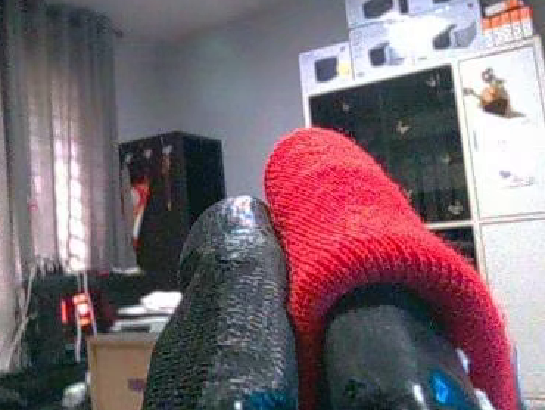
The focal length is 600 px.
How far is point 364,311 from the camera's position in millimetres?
64

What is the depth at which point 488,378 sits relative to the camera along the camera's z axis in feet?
0.241

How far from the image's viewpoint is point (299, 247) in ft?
0.243

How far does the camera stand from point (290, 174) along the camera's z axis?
96 millimetres

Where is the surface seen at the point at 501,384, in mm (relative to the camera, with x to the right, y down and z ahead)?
(27, 21, 74)

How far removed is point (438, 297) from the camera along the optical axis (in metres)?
0.069

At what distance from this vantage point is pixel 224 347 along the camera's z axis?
6.0 centimetres

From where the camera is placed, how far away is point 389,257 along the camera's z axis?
0.223 feet

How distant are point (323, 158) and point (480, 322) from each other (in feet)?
0.121

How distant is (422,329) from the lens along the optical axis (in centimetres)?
6.3

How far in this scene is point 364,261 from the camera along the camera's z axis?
0.221ft

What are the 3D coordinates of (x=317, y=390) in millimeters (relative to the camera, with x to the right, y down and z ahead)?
(5, 20, 66)

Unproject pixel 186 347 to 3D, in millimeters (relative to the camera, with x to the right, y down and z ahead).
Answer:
(-9, 15, 62)

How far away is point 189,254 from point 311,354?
22 mm

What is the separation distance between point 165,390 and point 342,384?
17mm
